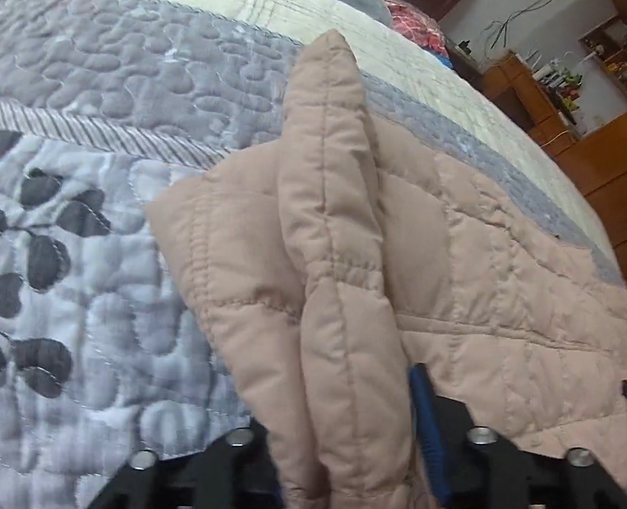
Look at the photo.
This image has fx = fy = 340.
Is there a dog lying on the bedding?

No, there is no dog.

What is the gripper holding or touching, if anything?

A pale pink quilted fabric item

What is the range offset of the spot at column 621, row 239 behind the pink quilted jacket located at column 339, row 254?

43.3 inches

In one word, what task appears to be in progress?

Folding

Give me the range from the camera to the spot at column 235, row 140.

6.6 inches

